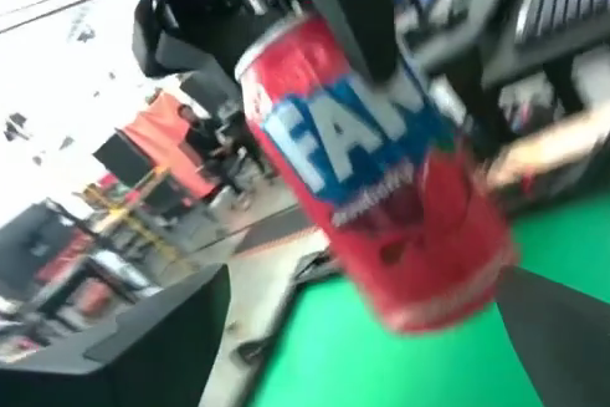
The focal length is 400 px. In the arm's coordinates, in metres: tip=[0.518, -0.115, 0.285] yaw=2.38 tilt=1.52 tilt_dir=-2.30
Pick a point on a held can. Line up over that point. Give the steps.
Held can: pixel (380, 171)
Where the gripper would land: below the picture
Gap right in the picture ≈ 0.018 m
Gap up in the picture ≈ 0.034 m
Picture right, in the arm's axes = (cos(yaw), sin(yaw)) = (cos(2.38), sin(2.38)) = (-0.724, 0.690)
Picture up, in the arm's axes = (-sin(yaw), cos(yaw)) = (-0.690, -0.724)
Move = gap right * picture right + gap up * picture up = 0.018 * (-0.724, 0.690) + 0.034 * (-0.690, -0.724) = (-0.036, -0.012) m
Goal = tip + move = (0.518, -0.115) + (-0.036, -0.012) = (0.482, -0.127) m
Distance to move = sqrt((-0.036)^2 + (-0.012)^2) = 0.038 m
Lined up before moving (within 0.02 m)? 0.038 >= 0.02, so no
